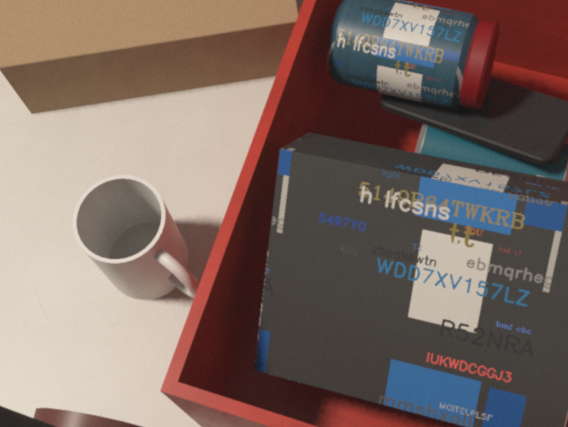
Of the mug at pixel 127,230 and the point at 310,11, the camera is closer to the point at 310,11.
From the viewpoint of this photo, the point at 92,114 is 86.1 cm away.
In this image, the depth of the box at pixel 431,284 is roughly 61.2 cm.
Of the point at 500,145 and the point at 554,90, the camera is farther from the point at 554,90.
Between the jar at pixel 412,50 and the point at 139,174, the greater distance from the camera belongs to the point at 139,174.
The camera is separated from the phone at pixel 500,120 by 72.4 cm.
